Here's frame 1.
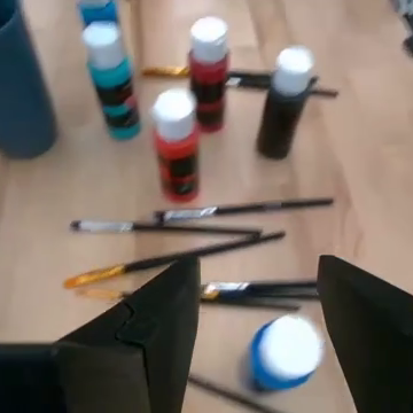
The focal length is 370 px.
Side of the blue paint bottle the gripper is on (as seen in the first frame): right
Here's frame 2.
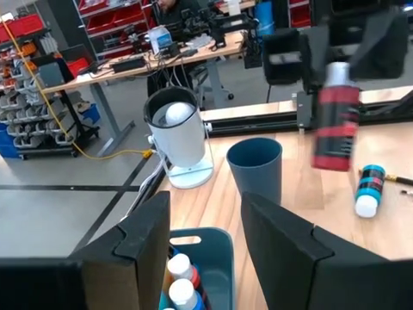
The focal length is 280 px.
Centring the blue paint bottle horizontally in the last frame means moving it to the left.
